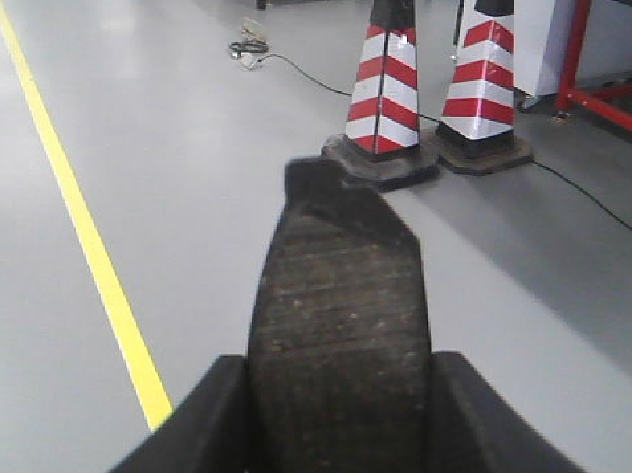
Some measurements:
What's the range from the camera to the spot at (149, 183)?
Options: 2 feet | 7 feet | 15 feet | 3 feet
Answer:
7 feet
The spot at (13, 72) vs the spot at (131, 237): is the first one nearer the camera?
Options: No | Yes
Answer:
No
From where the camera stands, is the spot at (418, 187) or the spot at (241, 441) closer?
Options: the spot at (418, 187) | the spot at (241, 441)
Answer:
the spot at (241, 441)
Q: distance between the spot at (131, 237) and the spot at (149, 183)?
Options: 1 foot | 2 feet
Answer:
1 foot
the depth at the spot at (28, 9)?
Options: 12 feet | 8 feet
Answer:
12 feet
